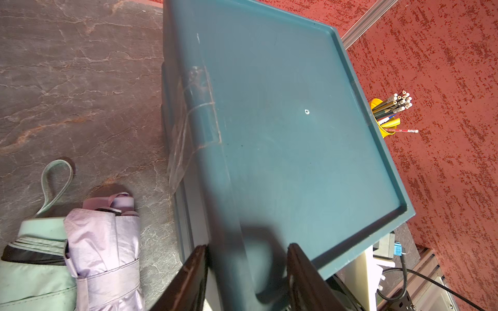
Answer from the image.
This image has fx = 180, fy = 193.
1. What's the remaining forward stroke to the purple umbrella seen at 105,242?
64 millimetres
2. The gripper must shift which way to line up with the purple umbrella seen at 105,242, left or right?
left
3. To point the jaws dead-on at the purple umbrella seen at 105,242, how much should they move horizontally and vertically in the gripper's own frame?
151 millimetres to the left, 75 millimetres down
